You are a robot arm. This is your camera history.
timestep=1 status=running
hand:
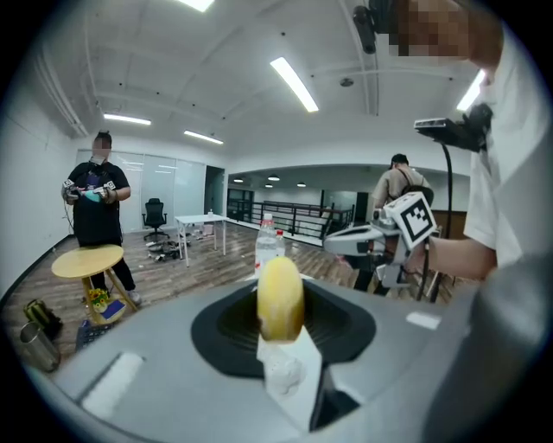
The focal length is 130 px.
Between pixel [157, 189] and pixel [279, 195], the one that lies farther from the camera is pixel [279, 195].
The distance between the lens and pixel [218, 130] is 405 centimetres.
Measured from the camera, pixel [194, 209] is 433 centimetres away.
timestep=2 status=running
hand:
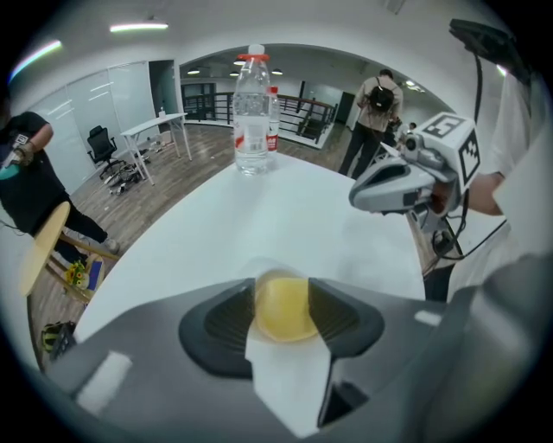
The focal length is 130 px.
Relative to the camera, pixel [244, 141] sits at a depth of 26 centimetres.
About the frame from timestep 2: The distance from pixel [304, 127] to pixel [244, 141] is 332 centimetres.
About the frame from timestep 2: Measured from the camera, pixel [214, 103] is 298 centimetres away.
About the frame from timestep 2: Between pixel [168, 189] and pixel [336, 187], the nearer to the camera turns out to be pixel [336, 187].
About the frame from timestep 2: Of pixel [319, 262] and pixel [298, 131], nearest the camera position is pixel [319, 262].
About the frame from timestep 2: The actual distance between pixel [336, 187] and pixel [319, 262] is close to 25 centimetres.
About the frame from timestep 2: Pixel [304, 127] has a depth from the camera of 279 centimetres.
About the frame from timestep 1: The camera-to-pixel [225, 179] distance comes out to 499 centimetres.
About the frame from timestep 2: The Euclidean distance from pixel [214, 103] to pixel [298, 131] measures 276 centimetres.
